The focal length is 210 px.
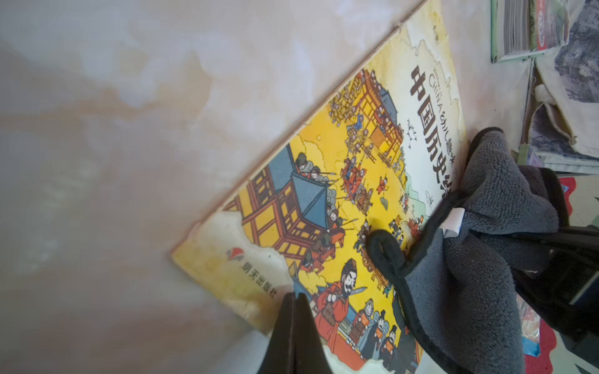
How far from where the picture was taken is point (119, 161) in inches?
2.49

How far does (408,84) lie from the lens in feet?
0.48

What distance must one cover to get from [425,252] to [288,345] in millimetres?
135

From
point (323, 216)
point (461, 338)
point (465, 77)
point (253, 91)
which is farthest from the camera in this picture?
point (465, 77)

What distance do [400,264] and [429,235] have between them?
4.5cm

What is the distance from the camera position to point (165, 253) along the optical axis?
72 millimetres

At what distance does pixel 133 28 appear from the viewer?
2.48 inches

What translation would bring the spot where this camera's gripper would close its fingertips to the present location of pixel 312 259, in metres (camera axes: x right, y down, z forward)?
(0.009, -0.014, 0.012)

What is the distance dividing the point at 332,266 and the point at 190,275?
0.07 m

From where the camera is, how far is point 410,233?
6.26 inches

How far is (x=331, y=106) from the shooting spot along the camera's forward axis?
10.9 cm

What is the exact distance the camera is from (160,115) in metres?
0.07

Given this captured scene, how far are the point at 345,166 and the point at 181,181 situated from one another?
0.08m

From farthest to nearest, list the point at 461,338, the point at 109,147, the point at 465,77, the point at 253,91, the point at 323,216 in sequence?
the point at 465,77
the point at 461,338
the point at 323,216
the point at 253,91
the point at 109,147

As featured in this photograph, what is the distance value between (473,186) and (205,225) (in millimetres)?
218

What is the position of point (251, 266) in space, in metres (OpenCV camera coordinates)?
(-0.019, 0.033, 0.089)

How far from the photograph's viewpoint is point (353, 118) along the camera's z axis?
4.66 inches

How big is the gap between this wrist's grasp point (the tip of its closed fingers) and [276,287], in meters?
0.01

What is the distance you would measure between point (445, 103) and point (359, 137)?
0.391 ft

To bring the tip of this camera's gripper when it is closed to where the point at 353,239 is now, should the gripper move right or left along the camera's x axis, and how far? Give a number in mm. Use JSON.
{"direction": "right", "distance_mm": 34}

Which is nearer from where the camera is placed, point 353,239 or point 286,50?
point 286,50

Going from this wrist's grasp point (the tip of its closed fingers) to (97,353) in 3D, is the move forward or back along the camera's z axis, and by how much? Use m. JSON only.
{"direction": "back", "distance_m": 0.032}

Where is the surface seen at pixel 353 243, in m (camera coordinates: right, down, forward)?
(0.034, 0.033, 0.123)

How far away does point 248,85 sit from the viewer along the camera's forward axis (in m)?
0.08

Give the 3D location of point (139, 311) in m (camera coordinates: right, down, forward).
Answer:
(-0.051, 0.039, 0.069)

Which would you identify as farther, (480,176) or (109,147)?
(480,176)

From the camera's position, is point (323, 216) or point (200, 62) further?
point (323, 216)
